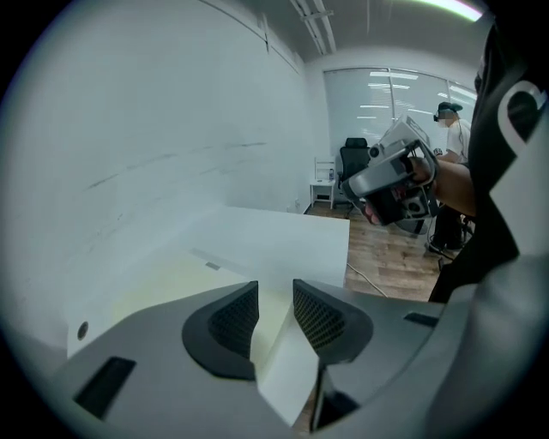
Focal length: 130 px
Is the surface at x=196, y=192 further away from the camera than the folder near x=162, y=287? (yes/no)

yes

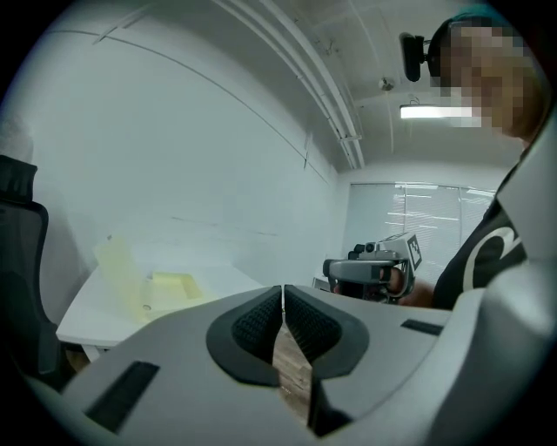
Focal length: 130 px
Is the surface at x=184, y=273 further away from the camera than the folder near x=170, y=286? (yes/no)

yes

